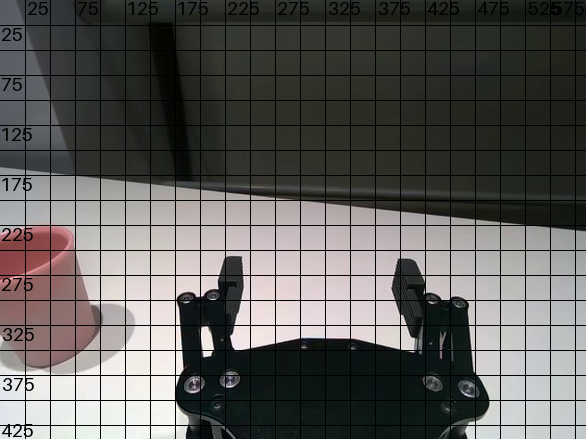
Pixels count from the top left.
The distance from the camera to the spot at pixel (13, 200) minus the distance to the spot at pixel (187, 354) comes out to 14.3 inches.
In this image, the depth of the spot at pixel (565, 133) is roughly 32.9 inches.
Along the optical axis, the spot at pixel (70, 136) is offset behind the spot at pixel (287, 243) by 8.5 inches.
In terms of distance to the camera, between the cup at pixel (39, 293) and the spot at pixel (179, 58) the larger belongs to the spot at pixel (179, 58).
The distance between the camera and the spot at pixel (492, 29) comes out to 29.4 inches.
